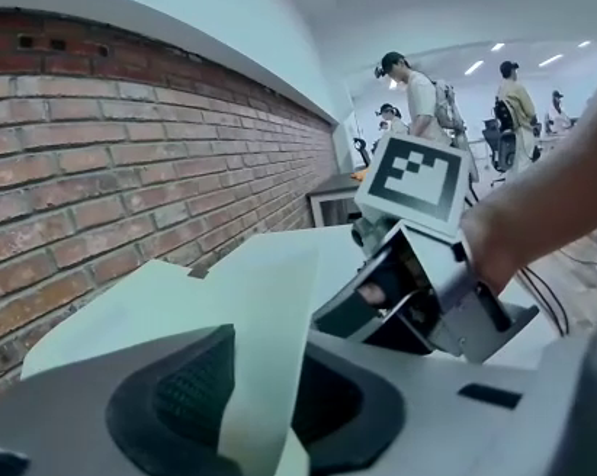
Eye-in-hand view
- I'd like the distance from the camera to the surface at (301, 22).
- 1911 millimeters
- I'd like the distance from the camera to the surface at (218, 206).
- 695 millimeters
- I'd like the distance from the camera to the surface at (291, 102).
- 1508 millimeters
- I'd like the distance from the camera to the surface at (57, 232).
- 251 millimeters
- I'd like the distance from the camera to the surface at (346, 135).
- 2954 millimeters
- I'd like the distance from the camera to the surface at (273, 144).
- 1159 millimeters
